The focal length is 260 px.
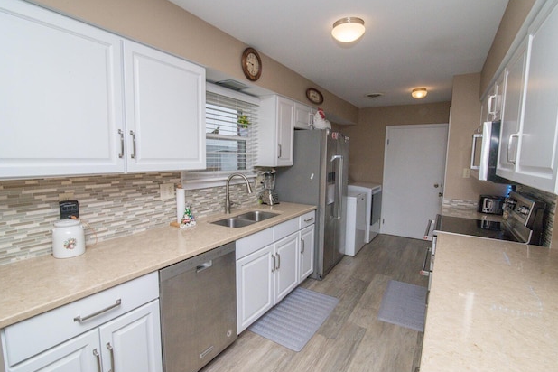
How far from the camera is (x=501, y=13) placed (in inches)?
68.6

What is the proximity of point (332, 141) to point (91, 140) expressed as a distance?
2.36 meters

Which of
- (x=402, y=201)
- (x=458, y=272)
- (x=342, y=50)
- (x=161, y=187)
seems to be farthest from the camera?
(x=402, y=201)

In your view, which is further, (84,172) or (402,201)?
(402,201)

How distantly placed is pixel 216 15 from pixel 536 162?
1966mm

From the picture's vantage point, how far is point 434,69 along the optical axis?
2833mm

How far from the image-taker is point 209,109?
237cm

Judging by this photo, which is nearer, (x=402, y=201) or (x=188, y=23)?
(x=188, y=23)

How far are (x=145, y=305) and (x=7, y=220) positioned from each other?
0.79 meters

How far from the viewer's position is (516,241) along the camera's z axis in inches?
69.7

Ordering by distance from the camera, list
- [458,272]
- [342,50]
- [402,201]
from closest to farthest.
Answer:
[458,272] < [342,50] < [402,201]

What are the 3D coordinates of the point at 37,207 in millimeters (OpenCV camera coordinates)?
(-1266, 111, 1375)

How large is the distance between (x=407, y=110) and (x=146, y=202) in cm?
447

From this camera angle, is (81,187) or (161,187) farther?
(161,187)

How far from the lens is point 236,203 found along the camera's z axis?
2.73 m

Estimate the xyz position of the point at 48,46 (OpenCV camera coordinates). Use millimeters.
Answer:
(-1016, -615, 1151)

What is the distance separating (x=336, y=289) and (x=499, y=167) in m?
1.93

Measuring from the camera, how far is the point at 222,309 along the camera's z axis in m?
1.77

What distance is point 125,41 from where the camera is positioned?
142cm

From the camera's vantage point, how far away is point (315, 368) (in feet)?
5.91

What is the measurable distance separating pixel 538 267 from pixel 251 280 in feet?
5.66

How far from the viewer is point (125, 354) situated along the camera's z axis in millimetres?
1248

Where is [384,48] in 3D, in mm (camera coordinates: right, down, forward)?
(927, -1215, 2315)
